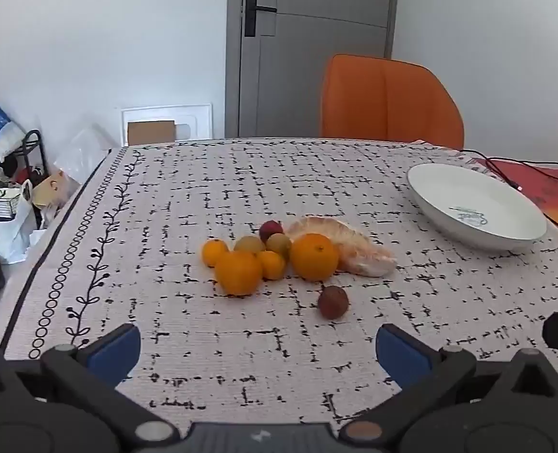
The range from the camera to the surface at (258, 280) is 28.4 centimetres.
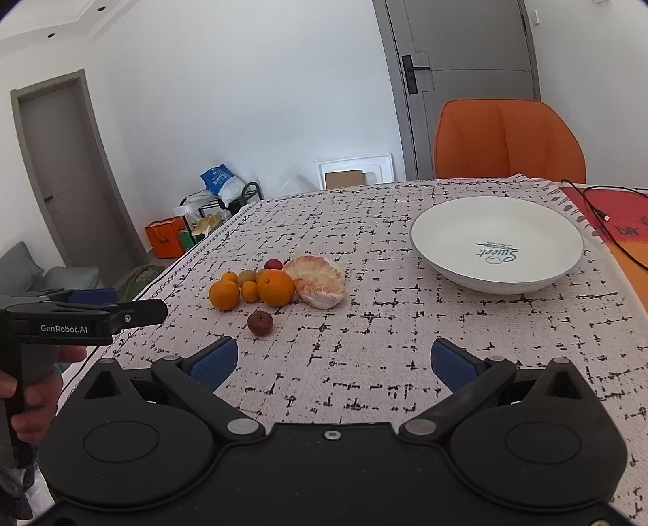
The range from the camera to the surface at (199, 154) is 200.7 centimetres.
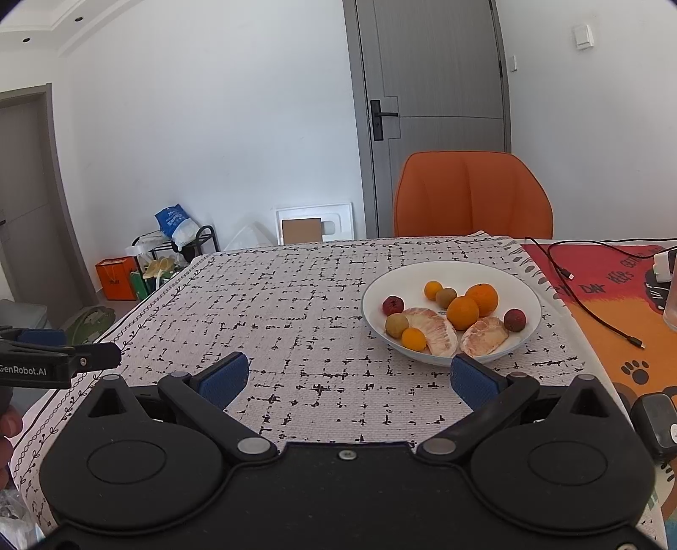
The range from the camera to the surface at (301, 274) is 52.2 centimetres.
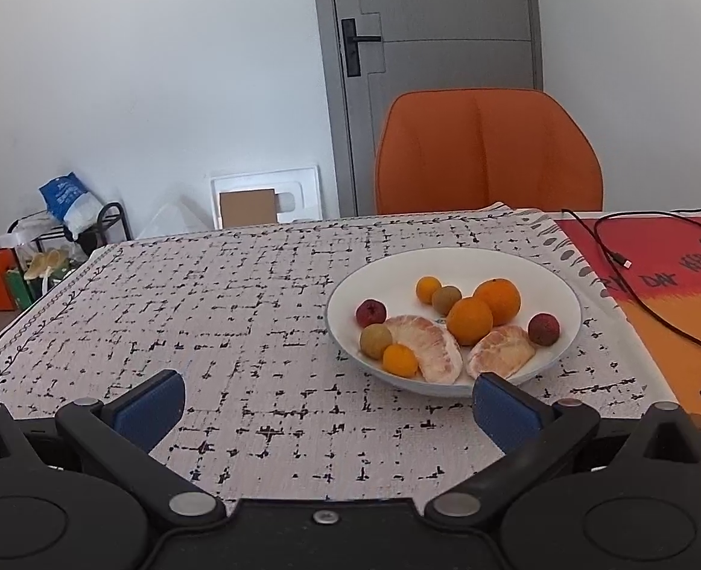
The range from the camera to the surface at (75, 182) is 180.0 centimetres.
